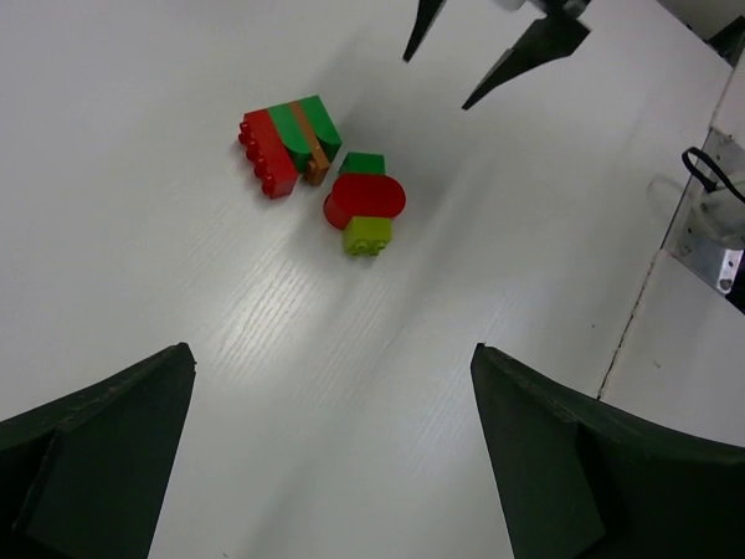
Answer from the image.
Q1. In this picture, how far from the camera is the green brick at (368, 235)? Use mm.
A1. 388 mm or so.

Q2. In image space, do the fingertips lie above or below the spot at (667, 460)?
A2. The fingertips appear above the spot at (667, 460) in the picture.

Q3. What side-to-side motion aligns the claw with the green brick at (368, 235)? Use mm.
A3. I'd say 21 mm to the right.

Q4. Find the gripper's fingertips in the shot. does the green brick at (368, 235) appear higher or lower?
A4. In the shot, the green brick at (368, 235) appears higher than the gripper's fingertips.

